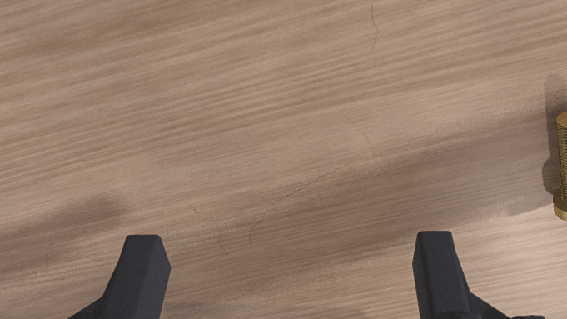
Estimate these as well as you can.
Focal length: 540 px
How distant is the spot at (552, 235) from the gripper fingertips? Something like 16.8 cm.
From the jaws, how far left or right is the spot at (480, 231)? Maybe 8.5 cm right.
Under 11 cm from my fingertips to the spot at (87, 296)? nope
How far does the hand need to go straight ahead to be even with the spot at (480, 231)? Around 7.3 cm forward.
